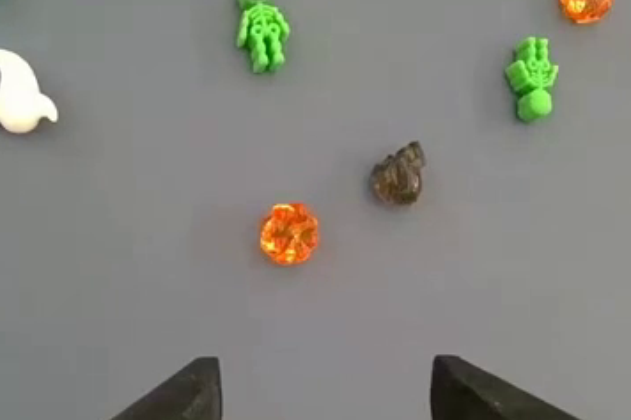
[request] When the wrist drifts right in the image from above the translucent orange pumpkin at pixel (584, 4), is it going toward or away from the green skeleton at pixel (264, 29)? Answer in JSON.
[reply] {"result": "away from"}
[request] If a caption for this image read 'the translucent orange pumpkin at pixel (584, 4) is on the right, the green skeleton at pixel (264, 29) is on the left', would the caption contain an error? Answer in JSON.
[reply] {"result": "no"}
